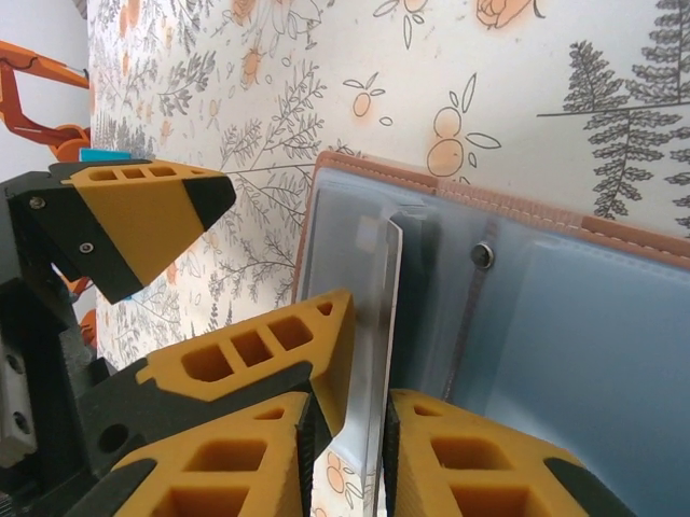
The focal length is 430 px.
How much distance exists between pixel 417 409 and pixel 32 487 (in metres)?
0.093

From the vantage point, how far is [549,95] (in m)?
0.100

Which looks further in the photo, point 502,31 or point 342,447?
point 342,447

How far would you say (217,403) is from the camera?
91 millimetres

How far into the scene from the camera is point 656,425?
86 mm

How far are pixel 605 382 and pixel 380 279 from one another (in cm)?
6.7

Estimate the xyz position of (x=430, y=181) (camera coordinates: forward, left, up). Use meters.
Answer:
(0.128, -0.025, 0.023)

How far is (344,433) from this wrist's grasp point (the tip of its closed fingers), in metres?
0.074

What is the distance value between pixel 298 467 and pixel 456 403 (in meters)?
0.064

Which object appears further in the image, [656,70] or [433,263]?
[433,263]

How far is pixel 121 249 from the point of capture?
7.25 inches

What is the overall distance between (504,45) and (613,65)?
28 mm

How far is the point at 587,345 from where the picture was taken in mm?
96

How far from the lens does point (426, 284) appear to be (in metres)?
0.128

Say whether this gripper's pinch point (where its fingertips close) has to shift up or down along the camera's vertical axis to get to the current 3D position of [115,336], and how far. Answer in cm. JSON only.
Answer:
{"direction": "down", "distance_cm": 5.8}

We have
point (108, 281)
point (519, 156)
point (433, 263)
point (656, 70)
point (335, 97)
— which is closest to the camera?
point (656, 70)

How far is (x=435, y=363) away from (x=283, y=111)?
128 millimetres

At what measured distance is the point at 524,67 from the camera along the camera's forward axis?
0.341 ft

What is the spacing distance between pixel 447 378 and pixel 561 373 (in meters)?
0.032

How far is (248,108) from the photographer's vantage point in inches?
8.45

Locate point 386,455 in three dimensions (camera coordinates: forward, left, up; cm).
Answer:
(8.7, -0.8, -4.1)

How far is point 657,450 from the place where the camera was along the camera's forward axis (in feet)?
0.281

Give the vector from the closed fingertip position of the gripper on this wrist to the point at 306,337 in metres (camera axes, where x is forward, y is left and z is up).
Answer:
(0.024, 0.012, 0.012)

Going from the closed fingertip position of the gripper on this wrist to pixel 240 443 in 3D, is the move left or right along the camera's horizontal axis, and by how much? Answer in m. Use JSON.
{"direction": "left", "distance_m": 0.018}

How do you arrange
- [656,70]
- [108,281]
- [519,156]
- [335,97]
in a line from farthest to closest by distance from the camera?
1. [108,281]
2. [335,97]
3. [519,156]
4. [656,70]

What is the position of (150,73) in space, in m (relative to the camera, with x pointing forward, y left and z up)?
(0.341, 0.158, 0.149)

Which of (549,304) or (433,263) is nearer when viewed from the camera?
(549,304)
